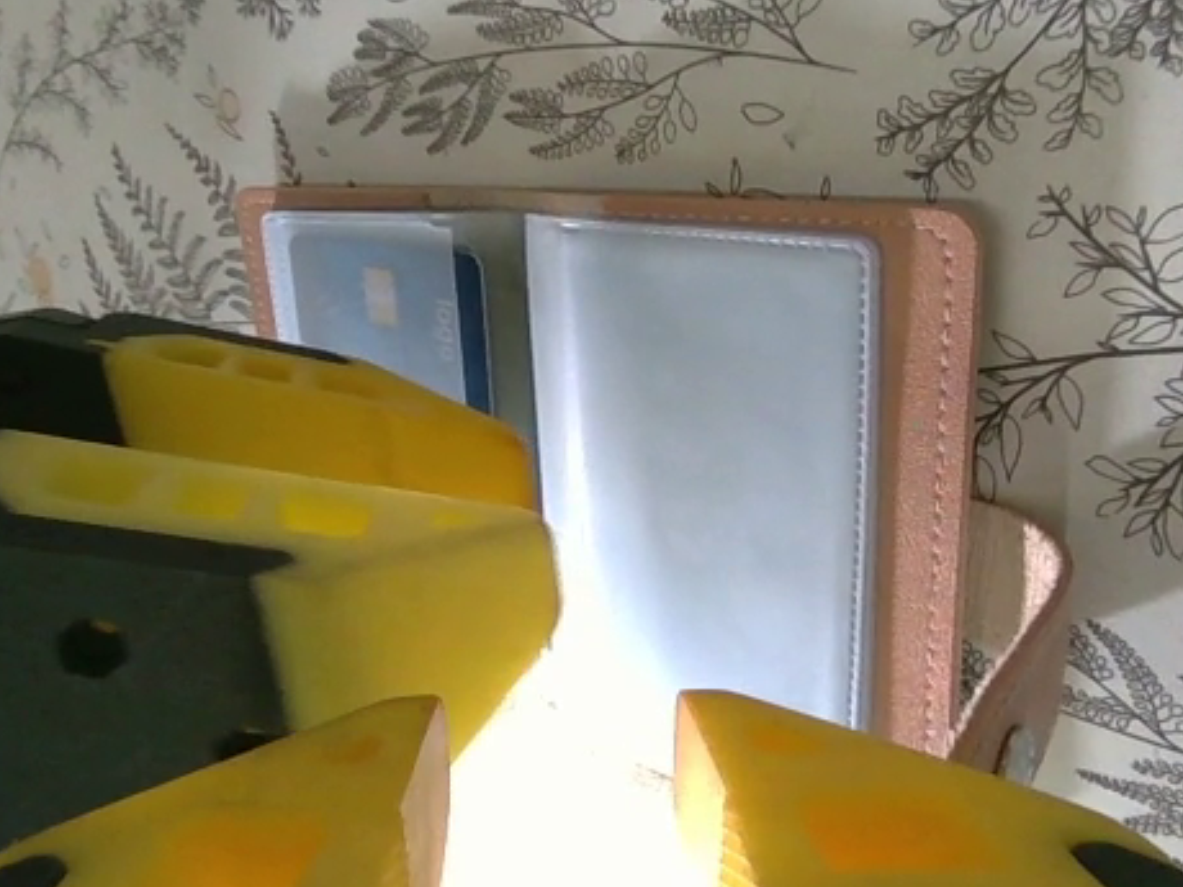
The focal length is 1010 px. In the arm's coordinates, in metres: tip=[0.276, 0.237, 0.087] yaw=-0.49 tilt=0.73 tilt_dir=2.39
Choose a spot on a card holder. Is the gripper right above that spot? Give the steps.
Card holder: pixel (641, 348)
Spot straight below the gripper: (863, 515)
Error right in the image ≈ -0.037 m
Error up in the image ≈ 0.019 m
Image right, in the arm's axes = (cos(yaw), sin(yaw)) = (cos(-0.49), sin(-0.49)) = (0.882, -0.471)
Image up, in the arm's axes = (-sin(yaw), cos(yaw)) = (0.471, 0.882)
Move = error right * image right + error up * image up = -0.037 * (0.882, -0.471) + 0.019 * (0.471, 0.882) = (-0.024, 0.034) m
New position = tip + move = (0.276, 0.237) + (-0.024, 0.034) = (0.252, 0.271) m
Distance to move = sqrt((-0.024)^2 + 0.034^2) = 0.042 m
Lined up (within 0.02 m)? 0.042 >= 0.02, so no
